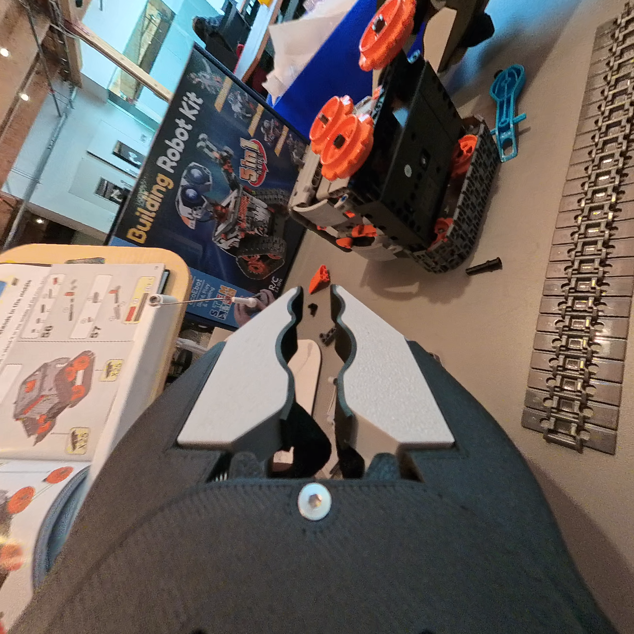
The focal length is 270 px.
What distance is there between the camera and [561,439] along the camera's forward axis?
14.6 cm

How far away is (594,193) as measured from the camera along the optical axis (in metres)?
0.17

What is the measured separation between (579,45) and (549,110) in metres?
0.06

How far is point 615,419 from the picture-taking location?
13.7 centimetres

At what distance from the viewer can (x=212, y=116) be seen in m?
0.34

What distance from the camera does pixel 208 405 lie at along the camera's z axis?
7.2 cm

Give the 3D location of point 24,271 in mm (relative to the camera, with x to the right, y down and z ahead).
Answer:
(-310, -48, 282)

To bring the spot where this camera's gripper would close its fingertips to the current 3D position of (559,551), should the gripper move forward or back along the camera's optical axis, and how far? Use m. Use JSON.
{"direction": "back", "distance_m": 0.106}

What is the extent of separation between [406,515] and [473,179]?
0.24 meters

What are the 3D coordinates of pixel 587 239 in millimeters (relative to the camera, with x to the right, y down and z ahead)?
(168, -48, 165)

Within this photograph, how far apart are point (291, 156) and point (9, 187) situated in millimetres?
7446

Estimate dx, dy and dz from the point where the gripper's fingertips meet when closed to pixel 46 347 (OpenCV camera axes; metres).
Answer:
(-0.250, 0.043, 0.094)

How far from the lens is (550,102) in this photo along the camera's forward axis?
21.2 centimetres

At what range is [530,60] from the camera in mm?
236

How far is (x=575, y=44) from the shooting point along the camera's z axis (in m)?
0.21

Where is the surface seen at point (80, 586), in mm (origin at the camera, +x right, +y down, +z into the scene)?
(-37, 42, 41)

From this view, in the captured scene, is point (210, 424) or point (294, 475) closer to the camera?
point (210, 424)

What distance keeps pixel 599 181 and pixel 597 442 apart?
6.35 inches

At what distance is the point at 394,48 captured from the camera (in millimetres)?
161

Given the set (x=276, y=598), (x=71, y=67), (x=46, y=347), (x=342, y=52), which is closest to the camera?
(x=276, y=598)

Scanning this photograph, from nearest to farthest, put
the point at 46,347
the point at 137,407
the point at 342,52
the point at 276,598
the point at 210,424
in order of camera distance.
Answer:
the point at 276,598, the point at 210,424, the point at 137,407, the point at 46,347, the point at 342,52

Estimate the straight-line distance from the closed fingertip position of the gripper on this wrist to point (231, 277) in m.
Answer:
0.27

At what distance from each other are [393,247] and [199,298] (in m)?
0.27

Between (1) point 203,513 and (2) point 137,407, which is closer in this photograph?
(1) point 203,513

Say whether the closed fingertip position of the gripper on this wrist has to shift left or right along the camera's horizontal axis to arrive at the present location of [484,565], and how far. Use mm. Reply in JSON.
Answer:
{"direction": "right", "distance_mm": 26}

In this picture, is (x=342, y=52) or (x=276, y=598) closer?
(x=276, y=598)

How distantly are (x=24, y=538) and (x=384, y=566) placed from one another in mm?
237
